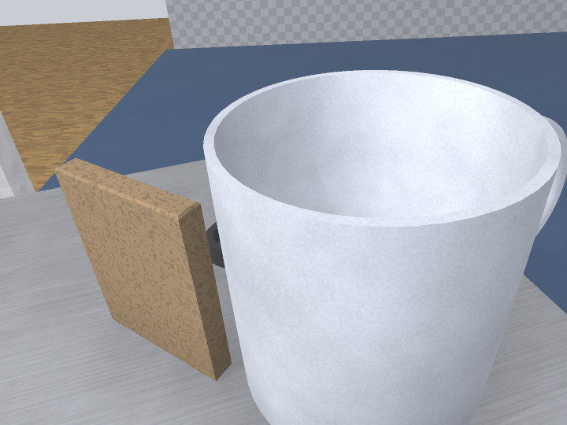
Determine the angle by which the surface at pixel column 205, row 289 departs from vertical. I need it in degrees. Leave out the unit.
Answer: 0
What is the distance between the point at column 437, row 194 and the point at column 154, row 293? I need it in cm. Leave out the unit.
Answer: 11.3
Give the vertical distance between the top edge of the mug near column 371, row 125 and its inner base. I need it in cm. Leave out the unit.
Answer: 9.5
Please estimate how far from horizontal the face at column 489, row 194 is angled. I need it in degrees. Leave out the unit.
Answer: 90
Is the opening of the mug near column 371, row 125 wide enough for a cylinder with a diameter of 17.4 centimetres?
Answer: No.
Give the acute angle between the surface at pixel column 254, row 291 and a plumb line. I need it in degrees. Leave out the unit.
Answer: 0
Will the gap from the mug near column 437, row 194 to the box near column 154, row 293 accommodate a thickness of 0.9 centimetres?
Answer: No.
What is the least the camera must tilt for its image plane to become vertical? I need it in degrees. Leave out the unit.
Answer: 35
